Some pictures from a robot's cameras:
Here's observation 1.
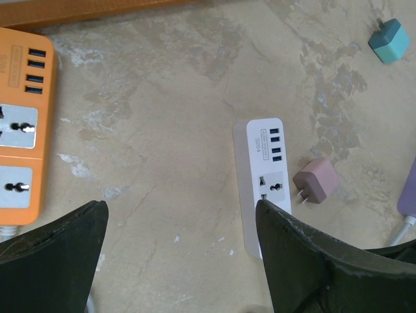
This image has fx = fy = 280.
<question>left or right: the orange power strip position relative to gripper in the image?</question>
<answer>Left</answer>
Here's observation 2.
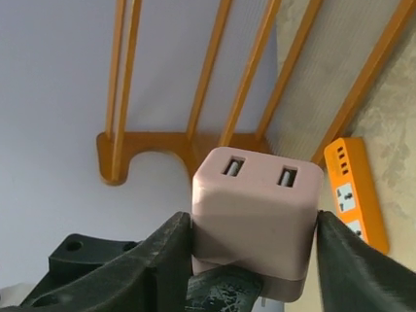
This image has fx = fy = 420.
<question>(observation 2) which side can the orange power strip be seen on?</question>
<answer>Right</answer>
